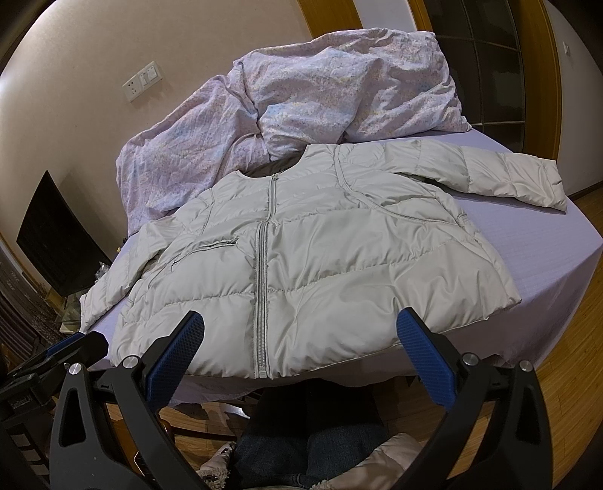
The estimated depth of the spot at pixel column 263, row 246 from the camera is 0.304 m.
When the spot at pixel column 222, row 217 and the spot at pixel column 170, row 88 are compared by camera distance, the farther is the spot at pixel column 170, row 88.
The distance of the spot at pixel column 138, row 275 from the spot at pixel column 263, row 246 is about 0.326 m.
